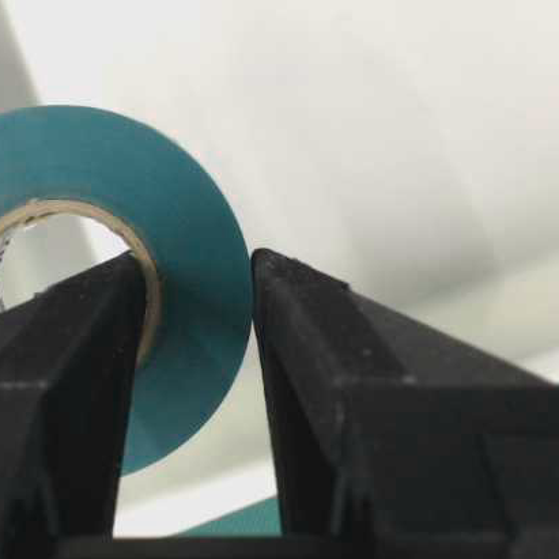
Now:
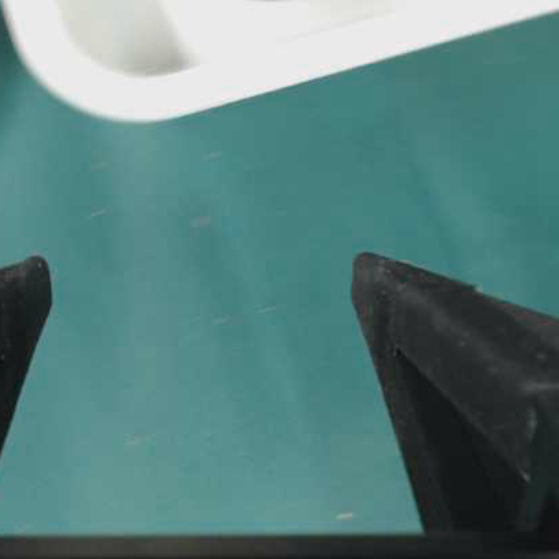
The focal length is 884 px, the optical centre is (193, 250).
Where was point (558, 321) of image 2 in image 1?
on the gripper
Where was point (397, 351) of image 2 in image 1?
on the gripper
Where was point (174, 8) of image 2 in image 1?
hidden
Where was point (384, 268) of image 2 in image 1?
on the gripper
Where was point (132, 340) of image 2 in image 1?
out of view
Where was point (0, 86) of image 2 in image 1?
out of view
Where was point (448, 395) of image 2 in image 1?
on the gripper
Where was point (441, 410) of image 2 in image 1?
on the gripper
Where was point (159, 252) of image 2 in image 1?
out of view
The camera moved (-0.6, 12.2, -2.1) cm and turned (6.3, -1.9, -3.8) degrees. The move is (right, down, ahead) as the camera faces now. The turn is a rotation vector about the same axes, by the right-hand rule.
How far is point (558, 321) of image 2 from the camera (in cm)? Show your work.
Match in image 1: it moves with the camera, so can't triangulate
Depth by eye ≈ 11.1 cm
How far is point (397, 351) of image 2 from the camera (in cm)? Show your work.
Match in image 1: it moves with the camera, so can't triangulate
Depth by eye ≈ 13.0 cm
